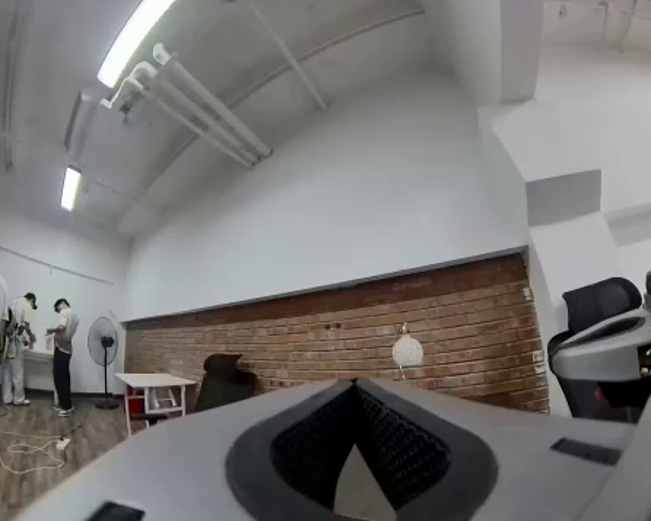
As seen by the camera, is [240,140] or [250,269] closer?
[250,269]

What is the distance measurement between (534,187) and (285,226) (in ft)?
4.897

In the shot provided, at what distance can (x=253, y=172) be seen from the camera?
2.097 metres

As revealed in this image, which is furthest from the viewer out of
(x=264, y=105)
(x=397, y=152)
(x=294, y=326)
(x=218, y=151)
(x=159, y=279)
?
(x=159, y=279)

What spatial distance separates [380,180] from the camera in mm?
1299

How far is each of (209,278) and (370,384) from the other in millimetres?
2150

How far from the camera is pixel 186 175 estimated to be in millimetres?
2617

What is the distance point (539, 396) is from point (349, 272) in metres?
1.177

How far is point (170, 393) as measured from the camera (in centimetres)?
171.6

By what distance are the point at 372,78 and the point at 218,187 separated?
1.992 m

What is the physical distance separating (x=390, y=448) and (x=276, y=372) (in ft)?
5.164

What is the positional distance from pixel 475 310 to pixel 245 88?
248.2 cm

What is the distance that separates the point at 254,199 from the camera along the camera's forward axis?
6.322 ft

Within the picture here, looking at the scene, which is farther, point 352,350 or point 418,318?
point 352,350

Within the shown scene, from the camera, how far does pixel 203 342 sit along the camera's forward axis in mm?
1967

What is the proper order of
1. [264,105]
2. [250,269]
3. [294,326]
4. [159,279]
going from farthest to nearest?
[159,279], [264,105], [250,269], [294,326]

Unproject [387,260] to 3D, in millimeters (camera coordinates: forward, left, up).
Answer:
(1119, -325, 1)

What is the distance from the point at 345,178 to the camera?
4.750 feet

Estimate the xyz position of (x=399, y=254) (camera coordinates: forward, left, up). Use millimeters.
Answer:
(1094, -382, 32)

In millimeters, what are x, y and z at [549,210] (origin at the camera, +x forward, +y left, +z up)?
(663, -970, 230)

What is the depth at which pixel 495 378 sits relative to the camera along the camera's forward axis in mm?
779

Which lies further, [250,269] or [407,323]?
[250,269]

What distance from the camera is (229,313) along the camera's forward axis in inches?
73.36
